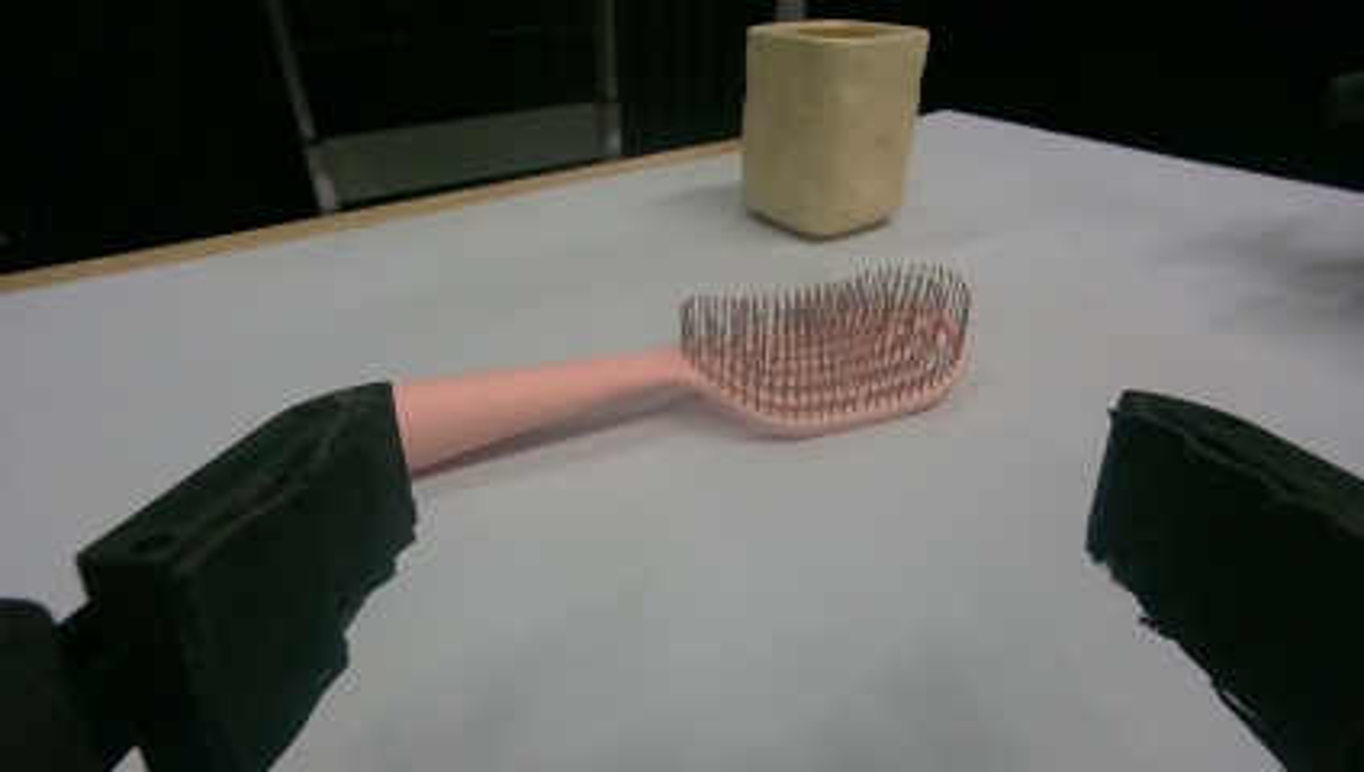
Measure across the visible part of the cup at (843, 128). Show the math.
Physical span ≈ 9.7 cm
Endpoints: (743, 124), (910, 132)
Span in the image = √((910 - 743)² + (132 - 124)²) = 167 px
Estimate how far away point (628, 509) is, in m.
0.225
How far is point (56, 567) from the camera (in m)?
0.203
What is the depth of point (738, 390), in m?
0.255
